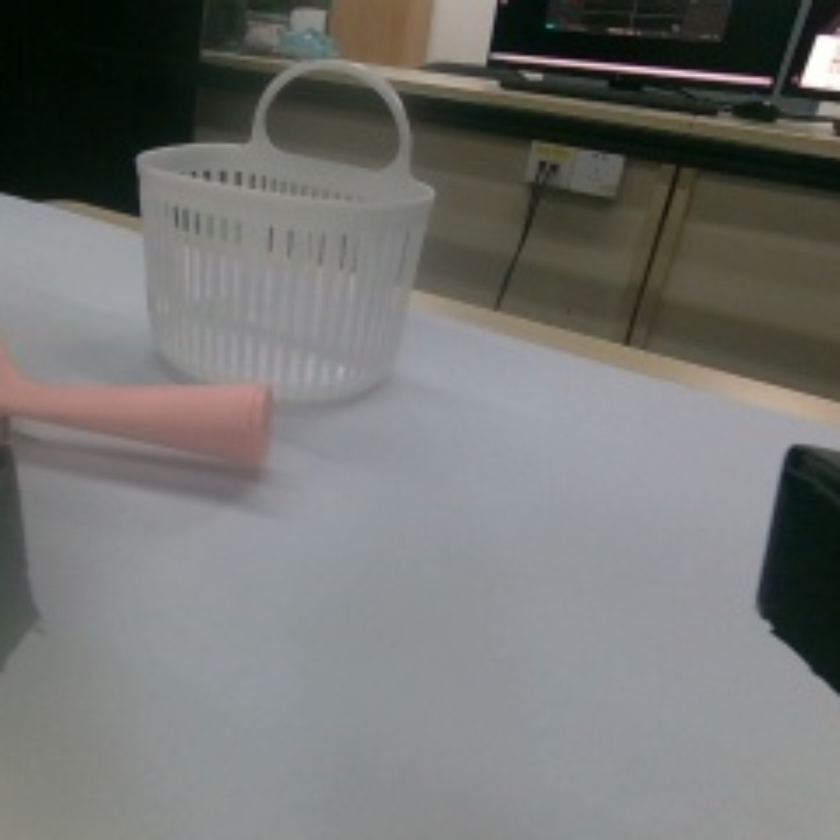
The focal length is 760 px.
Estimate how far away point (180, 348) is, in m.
0.357
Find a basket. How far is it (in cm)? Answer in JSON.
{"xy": [285, 281], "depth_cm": 31.5}
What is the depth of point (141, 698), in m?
0.197
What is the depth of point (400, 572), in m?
0.251
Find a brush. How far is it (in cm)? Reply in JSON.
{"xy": [106, 411], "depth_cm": 27.5}
